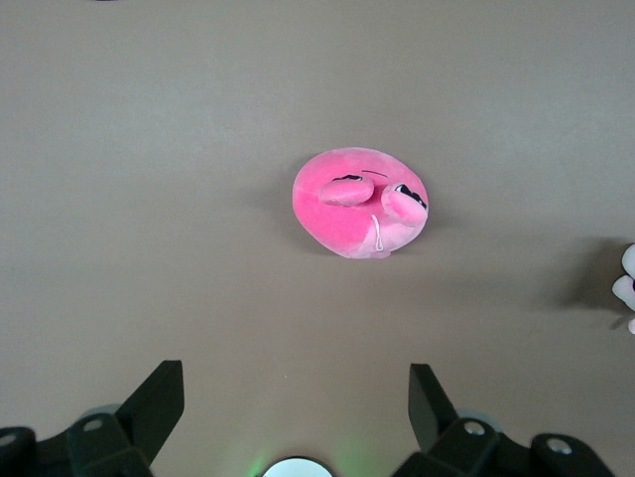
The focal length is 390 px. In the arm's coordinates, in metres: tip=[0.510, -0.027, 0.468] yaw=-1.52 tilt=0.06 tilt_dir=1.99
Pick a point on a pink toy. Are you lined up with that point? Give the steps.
Pink toy: pixel (360, 201)
Going straight down, the gripper lands at: (331, 250)
Offset right in the picture ≈ 0.040 m
Offset up in the picture ≈ 0.078 m
Picture right, in the arm's axes = (cos(yaw), sin(yaw)) = (cos(-1.52), sin(-1.52)) = (0.051, -0.999)
Picture up, in the arm's axes = (-sin(yaw), cos(yaw)) = (0.999, 0.051)
Move = offset right × picture right + offset up × picture up = 0.040 × (0.051, -0.999) + 0.078 × (0.999, 0.051) = (0.080, -0.036) m
Goal = tip + move = (0.510, -0.027) + (0.080, -0.036) = (0.590, -0.063) m
Distance to move = √(0.080² + (-0.036)²) = 0.088 m
Lined up (within 0.02 m)? 0.088 ≥ 0.02, so no
